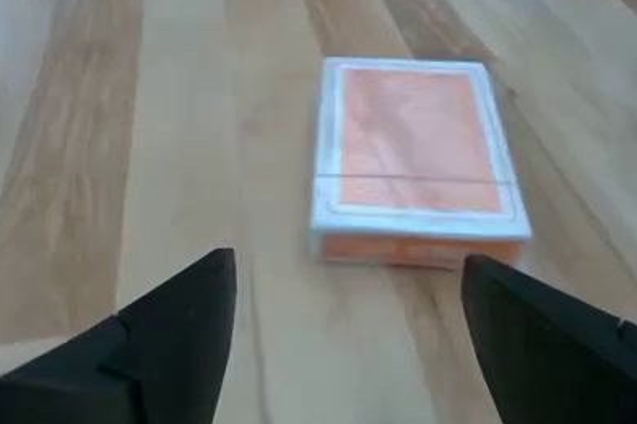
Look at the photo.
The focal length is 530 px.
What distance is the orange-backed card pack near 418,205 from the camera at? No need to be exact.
Estimated at 17 cm.
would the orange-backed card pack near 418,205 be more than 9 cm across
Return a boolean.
False
